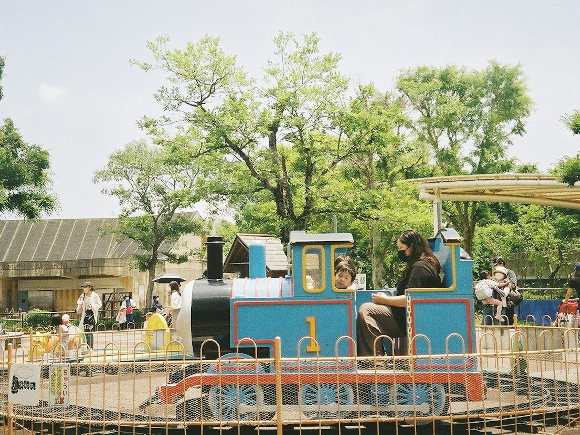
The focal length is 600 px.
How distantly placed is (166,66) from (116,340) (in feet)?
35.5

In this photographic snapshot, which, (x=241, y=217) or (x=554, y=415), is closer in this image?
(x=554, y=415)

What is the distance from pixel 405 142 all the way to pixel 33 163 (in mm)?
16089

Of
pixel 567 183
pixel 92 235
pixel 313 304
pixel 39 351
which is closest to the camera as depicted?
pixel 313 304

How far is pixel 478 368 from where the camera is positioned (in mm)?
6921

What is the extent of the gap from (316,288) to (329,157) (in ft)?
52.4

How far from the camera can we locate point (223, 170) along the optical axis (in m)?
22.3

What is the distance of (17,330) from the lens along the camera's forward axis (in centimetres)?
1992

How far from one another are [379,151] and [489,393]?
14.0 metres

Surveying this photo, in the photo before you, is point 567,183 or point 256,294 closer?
point 256,294

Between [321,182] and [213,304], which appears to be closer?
[213,304]

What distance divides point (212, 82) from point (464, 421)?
58.1 ft

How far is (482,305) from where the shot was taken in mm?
26792

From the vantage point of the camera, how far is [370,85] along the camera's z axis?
2193 cm

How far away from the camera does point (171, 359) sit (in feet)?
27.0

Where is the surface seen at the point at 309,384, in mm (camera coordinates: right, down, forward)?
(221, 1863, 6652)

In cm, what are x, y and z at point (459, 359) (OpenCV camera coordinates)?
(189, 159, 667)

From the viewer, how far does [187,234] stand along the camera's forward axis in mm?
33399

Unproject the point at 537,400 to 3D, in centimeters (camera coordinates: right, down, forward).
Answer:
(284, 210, 687)

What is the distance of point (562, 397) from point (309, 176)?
14.9 m

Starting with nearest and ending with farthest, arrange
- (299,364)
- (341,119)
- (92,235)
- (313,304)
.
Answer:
(299,364) → (313,304) → (341,119) → (92,235)

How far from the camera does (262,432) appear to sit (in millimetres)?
6500

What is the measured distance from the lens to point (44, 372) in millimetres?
6360
